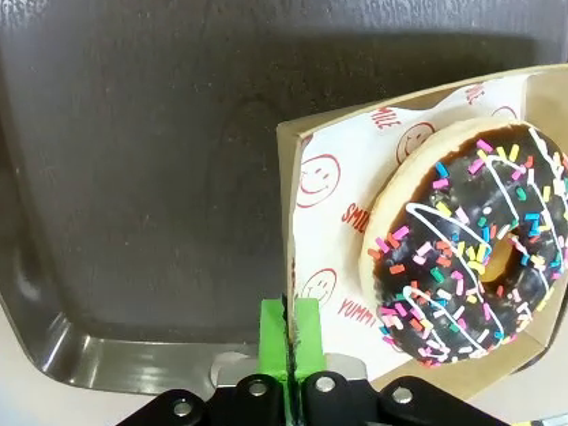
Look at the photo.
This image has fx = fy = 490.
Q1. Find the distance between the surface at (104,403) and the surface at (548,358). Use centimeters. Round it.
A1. Roughly 29 cm.

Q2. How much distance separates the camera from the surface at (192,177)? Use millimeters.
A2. Roughly 209 mm.

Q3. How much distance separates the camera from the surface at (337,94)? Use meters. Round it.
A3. Roughly 0.19 m.

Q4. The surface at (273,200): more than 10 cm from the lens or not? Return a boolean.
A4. True

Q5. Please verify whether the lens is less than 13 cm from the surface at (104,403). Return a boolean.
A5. False

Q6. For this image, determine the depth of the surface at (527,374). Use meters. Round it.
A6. Roughly 0.29 m.

